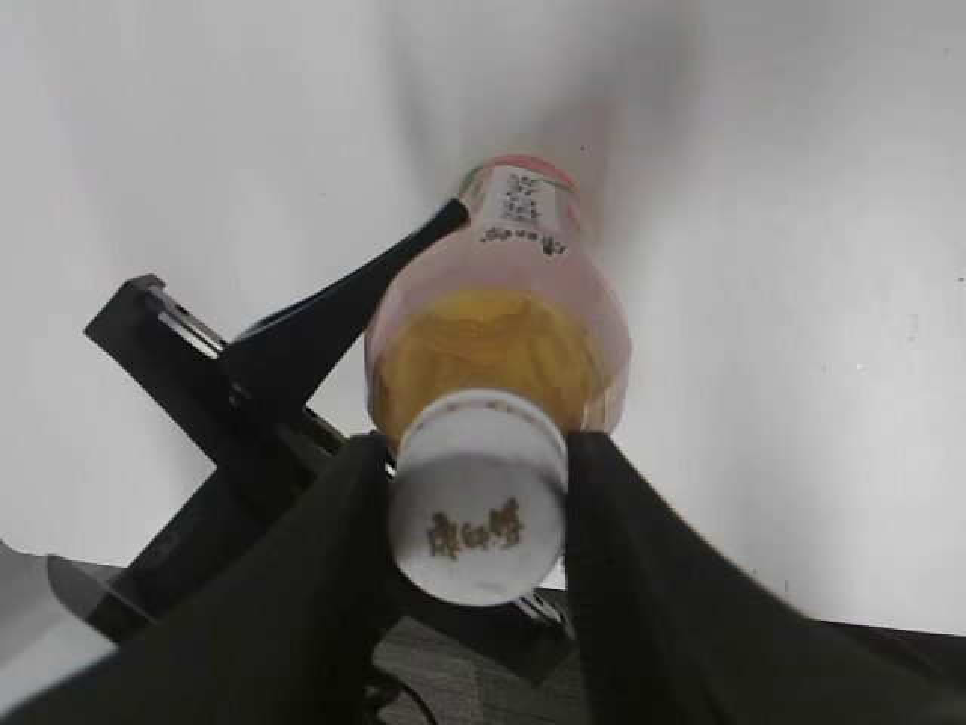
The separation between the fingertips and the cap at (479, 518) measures 0.4 inches.
